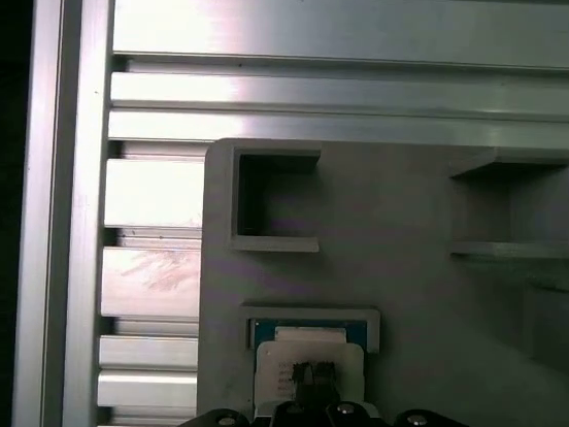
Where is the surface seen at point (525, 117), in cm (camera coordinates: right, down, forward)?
(11.2, -4.5, 18.8)

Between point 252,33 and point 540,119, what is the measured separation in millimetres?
140

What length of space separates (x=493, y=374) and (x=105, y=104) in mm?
211

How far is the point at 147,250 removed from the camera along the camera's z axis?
0.184 metres

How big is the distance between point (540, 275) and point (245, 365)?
0.135 m

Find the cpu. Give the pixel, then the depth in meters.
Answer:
(348, 369), 0.161 meters

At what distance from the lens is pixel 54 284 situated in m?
0.183

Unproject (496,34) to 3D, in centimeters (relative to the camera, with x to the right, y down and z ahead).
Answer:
(9.9, -8.3, 18.9)

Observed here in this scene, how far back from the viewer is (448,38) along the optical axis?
0.189 meters

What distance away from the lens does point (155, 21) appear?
7.42 inches

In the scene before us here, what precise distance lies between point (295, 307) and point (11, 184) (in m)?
1.093

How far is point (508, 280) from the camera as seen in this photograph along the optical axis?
0.178 meters

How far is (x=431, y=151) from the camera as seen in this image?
181mm

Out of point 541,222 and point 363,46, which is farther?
point 363,46

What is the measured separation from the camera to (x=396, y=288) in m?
0.178

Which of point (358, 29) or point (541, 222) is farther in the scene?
point (358, 29)

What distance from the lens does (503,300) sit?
177 millimetres

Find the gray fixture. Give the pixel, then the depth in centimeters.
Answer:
(401, 294), 17.7 centimeters
